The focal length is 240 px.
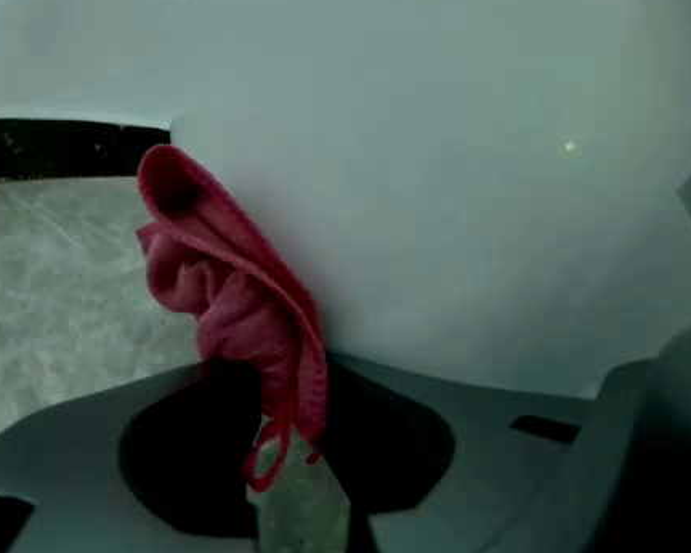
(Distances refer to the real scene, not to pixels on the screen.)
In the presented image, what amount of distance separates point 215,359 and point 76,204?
0.329 metres

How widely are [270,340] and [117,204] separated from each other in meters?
0.336

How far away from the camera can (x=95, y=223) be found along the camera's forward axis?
0.190m

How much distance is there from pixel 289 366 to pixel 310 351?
1.2cm

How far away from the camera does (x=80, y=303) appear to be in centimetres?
13.8

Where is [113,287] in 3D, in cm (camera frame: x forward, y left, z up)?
(16.9, 22.1, -2.0)

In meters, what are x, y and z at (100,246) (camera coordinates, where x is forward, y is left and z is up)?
(0.180, 0.267, 0.024)

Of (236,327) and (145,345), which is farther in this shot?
(145,345)

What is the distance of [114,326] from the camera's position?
0.499ft

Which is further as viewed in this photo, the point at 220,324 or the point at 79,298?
the point at 79,298

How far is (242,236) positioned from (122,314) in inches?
7.37

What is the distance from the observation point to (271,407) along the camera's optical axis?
0.330 ft

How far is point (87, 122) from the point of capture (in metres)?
0.167

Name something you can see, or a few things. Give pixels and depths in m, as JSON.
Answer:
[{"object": "red cloth", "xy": [231, 292], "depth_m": 0.085}]

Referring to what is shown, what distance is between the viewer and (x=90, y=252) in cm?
16.8

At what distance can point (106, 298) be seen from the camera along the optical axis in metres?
0.158

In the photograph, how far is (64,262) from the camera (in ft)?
0.465

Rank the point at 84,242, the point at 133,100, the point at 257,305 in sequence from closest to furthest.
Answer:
the point at 257,305 → the point at 84,242 → the point at 133,100
